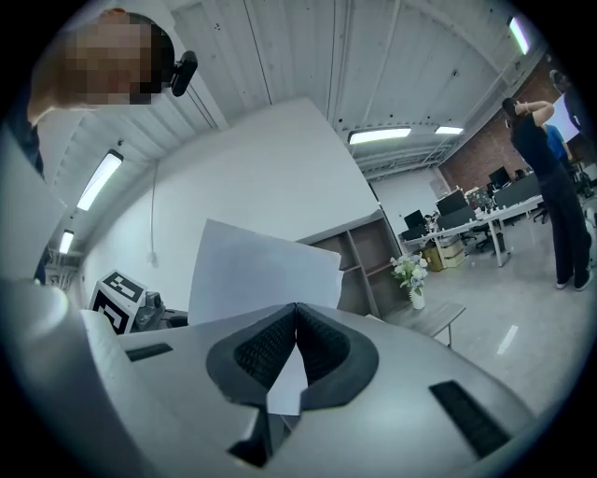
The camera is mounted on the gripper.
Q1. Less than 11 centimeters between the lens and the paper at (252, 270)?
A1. no

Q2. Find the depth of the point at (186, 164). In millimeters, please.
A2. 1131 millimeters

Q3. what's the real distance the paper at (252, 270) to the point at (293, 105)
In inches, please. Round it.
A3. 71 inches

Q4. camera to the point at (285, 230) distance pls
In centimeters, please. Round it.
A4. 93 centimeters

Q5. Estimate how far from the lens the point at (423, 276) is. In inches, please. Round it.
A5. 20 inches

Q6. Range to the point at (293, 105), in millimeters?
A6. 1212 millimeters

